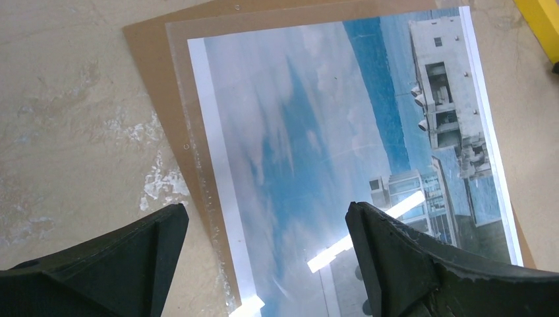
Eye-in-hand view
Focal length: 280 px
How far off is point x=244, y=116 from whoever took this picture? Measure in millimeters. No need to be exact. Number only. 256
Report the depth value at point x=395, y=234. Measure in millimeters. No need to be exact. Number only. 98
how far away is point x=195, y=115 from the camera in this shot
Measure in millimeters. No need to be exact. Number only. 248
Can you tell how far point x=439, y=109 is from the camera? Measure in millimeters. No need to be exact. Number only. 294
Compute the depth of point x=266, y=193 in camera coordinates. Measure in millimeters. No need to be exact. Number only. 257
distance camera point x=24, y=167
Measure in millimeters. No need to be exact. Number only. 225
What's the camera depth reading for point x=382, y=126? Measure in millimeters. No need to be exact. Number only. 280
